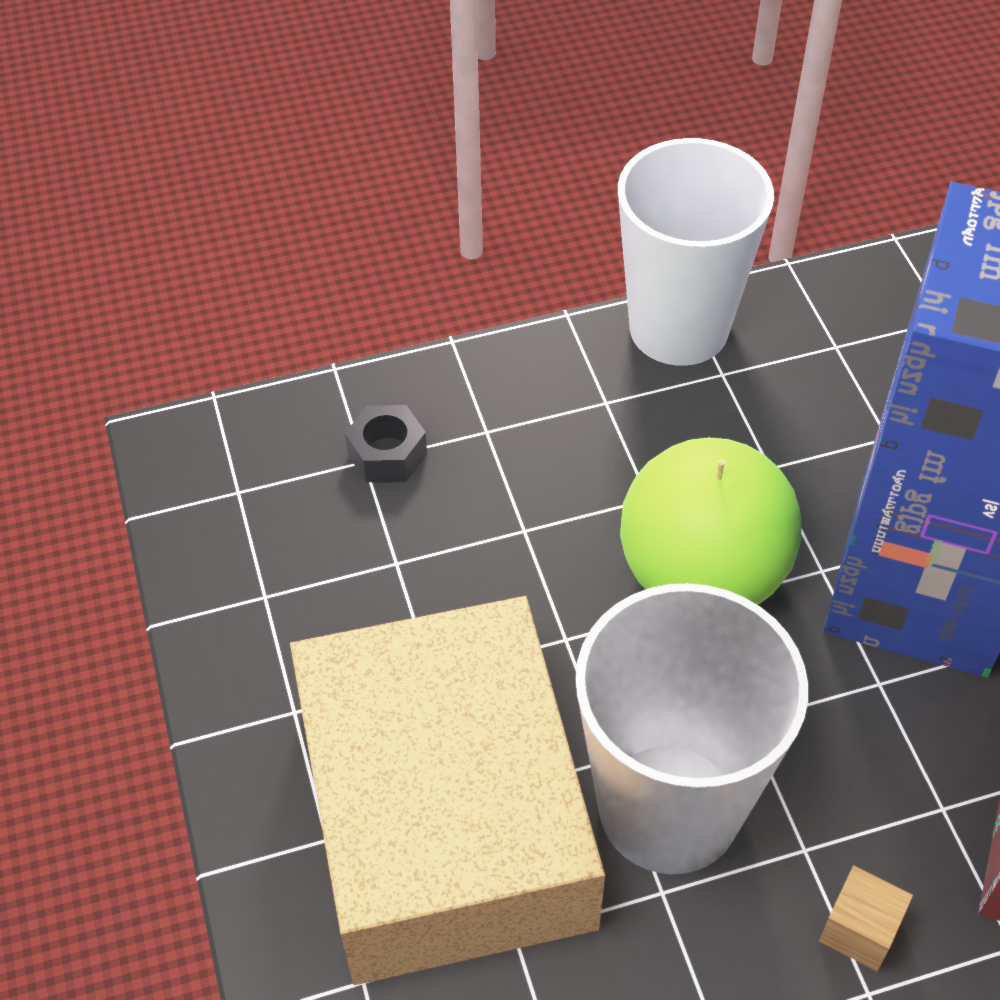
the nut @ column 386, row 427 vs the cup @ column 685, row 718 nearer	the cup
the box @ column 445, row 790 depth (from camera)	57.9 centimeters
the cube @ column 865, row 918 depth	58.1 centimeters
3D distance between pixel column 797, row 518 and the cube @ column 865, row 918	16.3 centimeters
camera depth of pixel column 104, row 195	202.7 centimeters
